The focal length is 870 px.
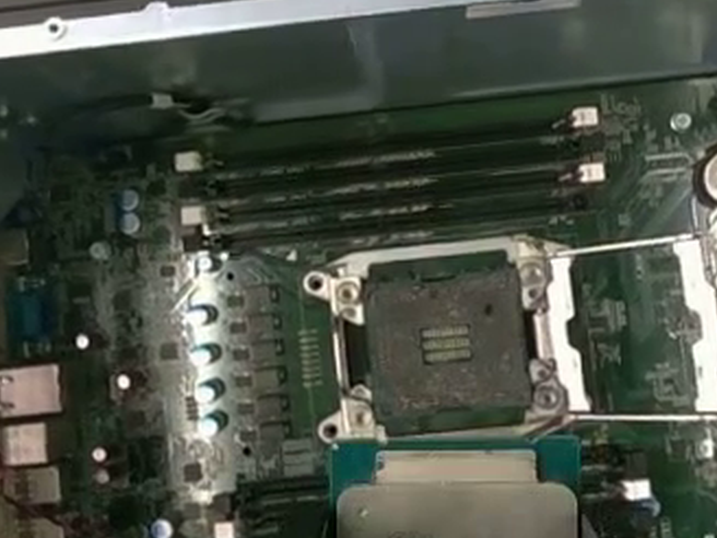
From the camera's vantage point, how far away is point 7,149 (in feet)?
0.925

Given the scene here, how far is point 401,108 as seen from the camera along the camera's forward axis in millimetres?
332

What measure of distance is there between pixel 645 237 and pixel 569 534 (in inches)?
7.60

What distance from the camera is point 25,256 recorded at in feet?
1.039

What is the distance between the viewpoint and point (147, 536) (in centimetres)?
33.6

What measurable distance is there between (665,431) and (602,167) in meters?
0.102

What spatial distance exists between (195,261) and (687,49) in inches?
7.66

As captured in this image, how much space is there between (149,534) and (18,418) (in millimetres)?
66

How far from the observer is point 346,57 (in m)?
0.263

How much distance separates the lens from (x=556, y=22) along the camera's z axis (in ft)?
0.796

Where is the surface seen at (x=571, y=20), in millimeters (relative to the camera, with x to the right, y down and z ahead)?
(61, -71, 241)

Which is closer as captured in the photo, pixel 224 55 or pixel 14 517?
pixel 224 55

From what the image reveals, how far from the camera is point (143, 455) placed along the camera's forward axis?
0.336 meters

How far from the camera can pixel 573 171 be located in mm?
319

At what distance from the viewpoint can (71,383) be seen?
0.324 metres

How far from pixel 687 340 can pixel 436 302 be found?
96mm

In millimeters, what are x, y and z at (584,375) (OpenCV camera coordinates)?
(85, 40, 326)

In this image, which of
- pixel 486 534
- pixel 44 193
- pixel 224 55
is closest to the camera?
pixel 486 534

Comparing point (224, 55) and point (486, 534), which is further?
point (224, 55)

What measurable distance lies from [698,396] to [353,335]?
132 mm

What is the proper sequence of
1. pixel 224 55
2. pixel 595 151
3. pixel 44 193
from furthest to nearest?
pixel 44 193, pixel 595 151, pixel 224 55

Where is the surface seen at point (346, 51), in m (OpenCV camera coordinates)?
(-0.003, -0.065, 0.257)

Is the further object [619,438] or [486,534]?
[619,438]
